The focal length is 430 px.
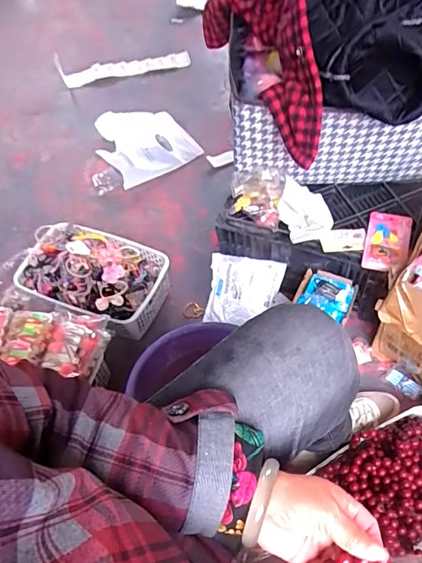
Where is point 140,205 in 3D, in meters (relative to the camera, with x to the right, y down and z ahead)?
(-0.169, -0.172, 1.258)

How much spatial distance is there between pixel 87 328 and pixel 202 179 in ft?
2.020

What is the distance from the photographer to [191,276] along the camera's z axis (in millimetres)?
1093

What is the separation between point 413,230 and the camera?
2.724ft

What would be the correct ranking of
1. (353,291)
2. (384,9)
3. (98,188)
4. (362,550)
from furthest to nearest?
1. (98,188)
2. (353,291)
3. (384,9)
4. (362,550)

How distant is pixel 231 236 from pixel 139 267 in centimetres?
20.8

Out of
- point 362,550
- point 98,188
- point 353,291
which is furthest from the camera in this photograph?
point 98,188

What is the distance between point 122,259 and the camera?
0.982m

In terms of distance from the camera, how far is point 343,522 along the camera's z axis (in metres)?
0.295

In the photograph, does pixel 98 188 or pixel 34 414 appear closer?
pixel 34 414

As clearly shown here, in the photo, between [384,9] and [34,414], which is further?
[384,9]

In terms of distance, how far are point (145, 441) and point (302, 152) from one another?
1.889 feet

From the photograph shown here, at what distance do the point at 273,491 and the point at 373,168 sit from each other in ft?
2.400

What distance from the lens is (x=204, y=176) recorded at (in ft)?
4.342

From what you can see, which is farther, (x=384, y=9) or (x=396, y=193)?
(x=396, y=193)

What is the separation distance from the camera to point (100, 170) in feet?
4.402

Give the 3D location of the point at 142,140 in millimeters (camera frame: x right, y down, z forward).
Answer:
(-170, -351, 1356)

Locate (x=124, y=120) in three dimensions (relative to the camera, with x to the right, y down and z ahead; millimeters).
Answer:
(-224, -418, 1426)

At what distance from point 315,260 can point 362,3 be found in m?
0.383

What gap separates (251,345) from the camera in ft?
1.315

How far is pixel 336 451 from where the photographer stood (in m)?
0.682

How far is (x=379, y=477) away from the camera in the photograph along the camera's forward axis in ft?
2.011

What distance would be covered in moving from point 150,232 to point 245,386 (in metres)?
0.859
